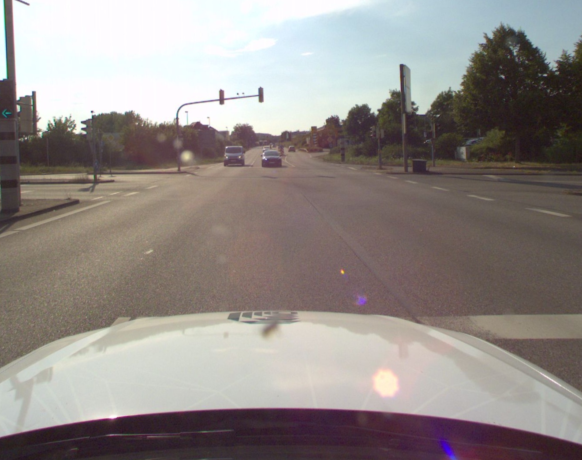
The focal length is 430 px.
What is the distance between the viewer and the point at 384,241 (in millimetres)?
7374

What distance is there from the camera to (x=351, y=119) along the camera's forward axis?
7075 centimetres

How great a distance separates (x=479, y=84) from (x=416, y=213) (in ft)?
77.0

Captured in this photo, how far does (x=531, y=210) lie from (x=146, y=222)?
9146mm

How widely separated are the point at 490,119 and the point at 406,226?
2689 centimetres

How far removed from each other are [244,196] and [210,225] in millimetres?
5642

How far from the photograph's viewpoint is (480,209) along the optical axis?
11.2m

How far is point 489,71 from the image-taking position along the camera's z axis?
2919 centimetres

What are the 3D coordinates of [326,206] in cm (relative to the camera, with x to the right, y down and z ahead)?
(95, -68, 1197)

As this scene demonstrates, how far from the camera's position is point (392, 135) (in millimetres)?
44958

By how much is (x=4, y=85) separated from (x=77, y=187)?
9211 millimetres

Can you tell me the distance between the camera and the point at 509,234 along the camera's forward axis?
794 centimetres

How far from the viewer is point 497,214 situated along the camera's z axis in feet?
33.7

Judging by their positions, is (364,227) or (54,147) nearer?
(364,227)

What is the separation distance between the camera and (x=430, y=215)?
33.7 ft

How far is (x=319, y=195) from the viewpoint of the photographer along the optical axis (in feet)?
48.6

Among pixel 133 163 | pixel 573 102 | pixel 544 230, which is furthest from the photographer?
pixel 133 163

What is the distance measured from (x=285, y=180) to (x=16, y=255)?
1688 cm

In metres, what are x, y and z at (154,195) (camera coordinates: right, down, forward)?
(-5.06, -1.25, 15.40)

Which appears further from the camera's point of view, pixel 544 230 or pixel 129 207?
pixel 129 207

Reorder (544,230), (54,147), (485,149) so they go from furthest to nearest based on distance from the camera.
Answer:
(54,147) > (485,149) > (544,230)

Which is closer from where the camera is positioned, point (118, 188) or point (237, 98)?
point (118, 188)

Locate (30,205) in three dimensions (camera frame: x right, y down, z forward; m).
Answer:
(-7.58, -0.67, 11.91)
